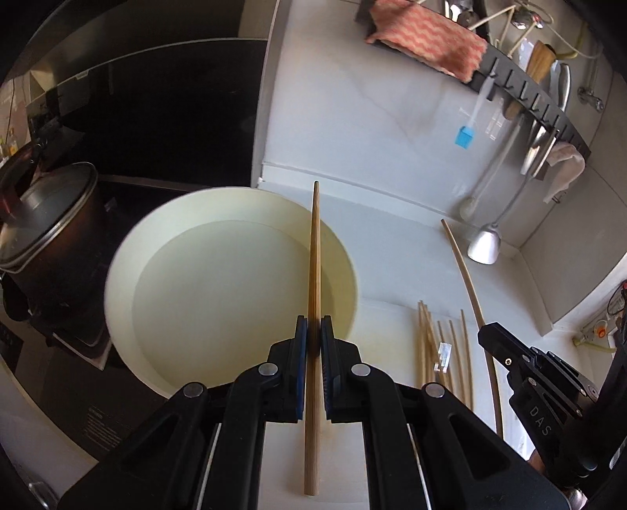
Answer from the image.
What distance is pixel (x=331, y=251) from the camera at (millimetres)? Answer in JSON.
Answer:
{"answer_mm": 315}
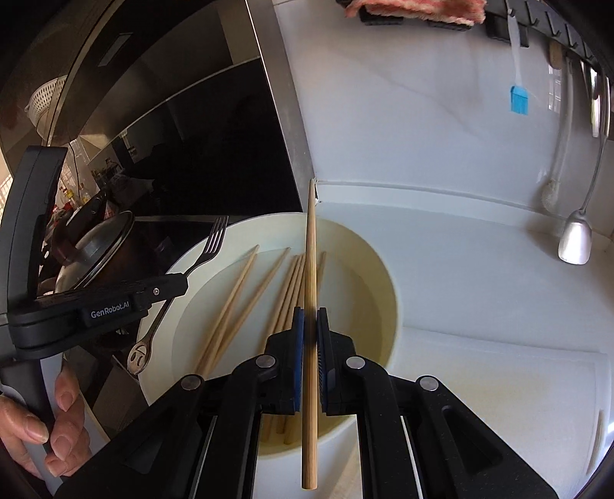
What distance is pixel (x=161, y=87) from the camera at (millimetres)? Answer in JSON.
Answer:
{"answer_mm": 285}
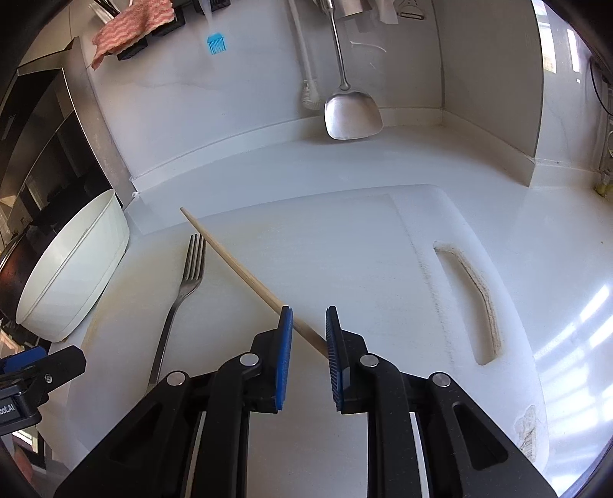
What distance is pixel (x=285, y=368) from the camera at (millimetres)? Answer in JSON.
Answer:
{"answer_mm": 81}
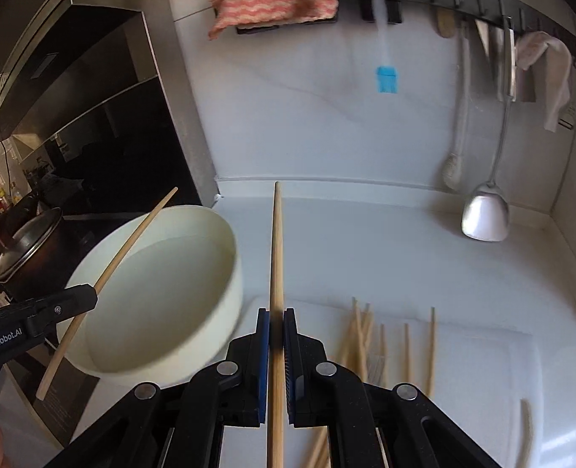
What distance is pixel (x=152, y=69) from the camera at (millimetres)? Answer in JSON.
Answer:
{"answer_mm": 323}
